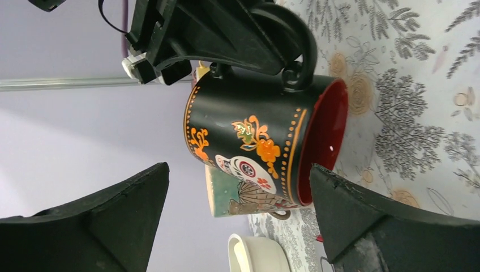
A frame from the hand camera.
With a depth crop keeping only points farther than some threshold, which of the mug at pixel x=237, y=196 or the handle at pixel x=297, y=73 could be kept while the other is removed? -> the mug
For the mug at pixel x=237, y=196 and the handle at pixel x=297, y=73 to be equally far from the camera by moving only the handle at pixel x=297, y=73, should the handle at pixel x=297, y=73 go toward the camera or away from the camera? -> away from the camera
